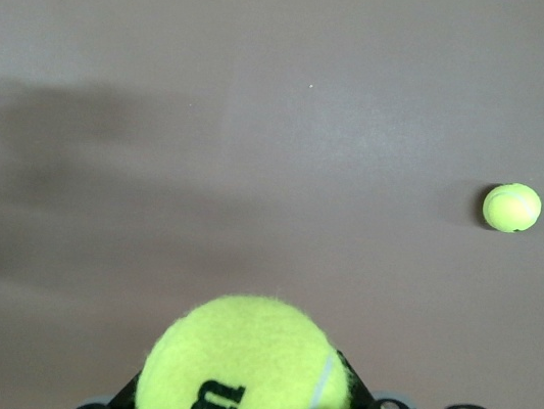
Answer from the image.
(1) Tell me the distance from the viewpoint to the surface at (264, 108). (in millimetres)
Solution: ~555 mm
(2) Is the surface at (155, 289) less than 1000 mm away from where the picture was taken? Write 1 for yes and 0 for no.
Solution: 1
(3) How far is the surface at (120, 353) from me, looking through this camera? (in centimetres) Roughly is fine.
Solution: ~60 cm
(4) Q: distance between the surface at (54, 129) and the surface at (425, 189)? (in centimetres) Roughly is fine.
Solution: ~54 cm
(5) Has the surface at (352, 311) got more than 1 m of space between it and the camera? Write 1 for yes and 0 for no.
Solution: 0
